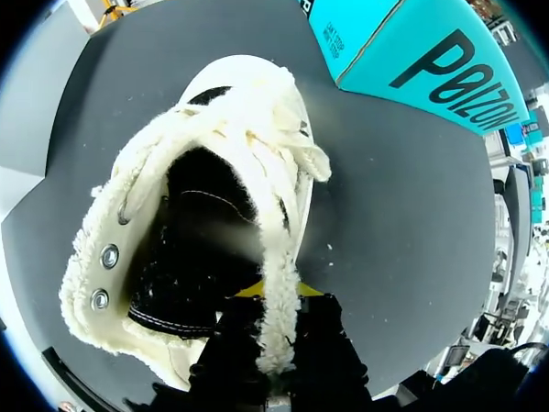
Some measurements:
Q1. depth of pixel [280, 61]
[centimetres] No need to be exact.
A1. About 15 cm from the camera.

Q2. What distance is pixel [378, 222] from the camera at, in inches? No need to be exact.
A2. Looks like 6 in.

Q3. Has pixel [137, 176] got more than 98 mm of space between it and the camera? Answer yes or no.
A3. No.

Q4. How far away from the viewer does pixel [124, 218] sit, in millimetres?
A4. Pixel [124, 218] sits about 66 mm away.

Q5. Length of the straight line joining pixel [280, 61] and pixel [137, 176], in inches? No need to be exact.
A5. They're about 7 in apart.

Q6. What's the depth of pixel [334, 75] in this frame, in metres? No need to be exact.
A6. It's 0.15 m away.

